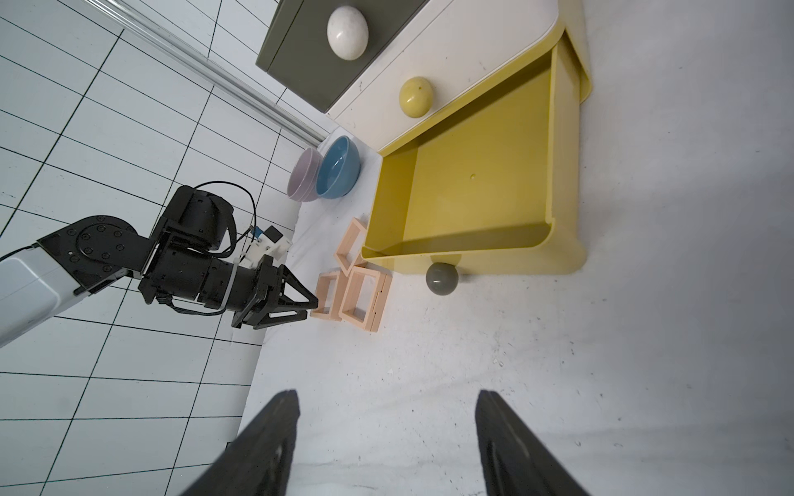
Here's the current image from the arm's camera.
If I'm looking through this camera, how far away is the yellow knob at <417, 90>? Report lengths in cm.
About 22.4 cm.
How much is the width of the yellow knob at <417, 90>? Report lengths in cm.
About 2.7 cm.
